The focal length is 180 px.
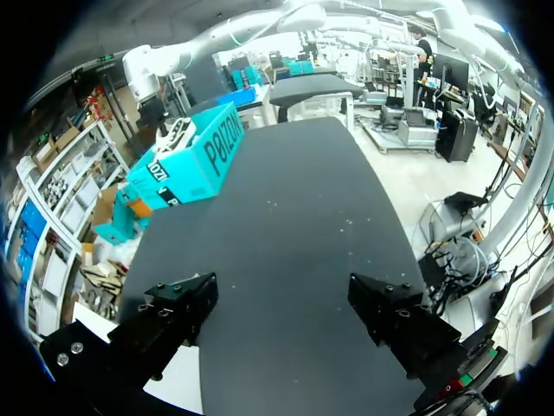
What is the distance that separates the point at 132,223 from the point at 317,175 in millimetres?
1777

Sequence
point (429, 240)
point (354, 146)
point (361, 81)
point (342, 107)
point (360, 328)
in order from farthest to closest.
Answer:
point (361, 81)
point (342, 107)
point (429, 240)
point (354, 146)
point (360, 328)

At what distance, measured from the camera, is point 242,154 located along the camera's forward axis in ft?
1.937

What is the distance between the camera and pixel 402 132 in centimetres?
149.1

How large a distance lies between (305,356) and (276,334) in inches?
2.18

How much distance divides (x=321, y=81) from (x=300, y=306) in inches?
71.42

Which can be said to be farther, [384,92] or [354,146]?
[384,92]

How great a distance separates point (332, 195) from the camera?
383 millimetres

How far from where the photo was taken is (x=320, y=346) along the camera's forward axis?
0.202 meters

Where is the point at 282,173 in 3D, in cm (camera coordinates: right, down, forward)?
(0.1, -10.2, 46.8)

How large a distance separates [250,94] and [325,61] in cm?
436.3

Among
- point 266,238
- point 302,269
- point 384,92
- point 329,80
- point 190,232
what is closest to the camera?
point 302,269

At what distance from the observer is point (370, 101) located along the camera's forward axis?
241.5 centimetres

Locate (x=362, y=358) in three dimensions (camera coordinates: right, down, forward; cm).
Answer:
(11.0, 19.9, 17.4)

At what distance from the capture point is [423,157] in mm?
1461

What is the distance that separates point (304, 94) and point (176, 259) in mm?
1244

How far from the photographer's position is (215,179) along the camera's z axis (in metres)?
0.459

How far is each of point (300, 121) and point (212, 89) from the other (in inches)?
52.57

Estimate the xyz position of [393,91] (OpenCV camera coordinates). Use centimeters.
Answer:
(215.3, -235.4, 247.4)

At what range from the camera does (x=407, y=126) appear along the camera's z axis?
136.4 centimetres

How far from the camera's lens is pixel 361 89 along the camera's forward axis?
1015 millimetres

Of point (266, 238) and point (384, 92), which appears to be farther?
point (384, 92)

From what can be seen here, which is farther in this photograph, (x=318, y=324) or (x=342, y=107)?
(x=342, y=107)
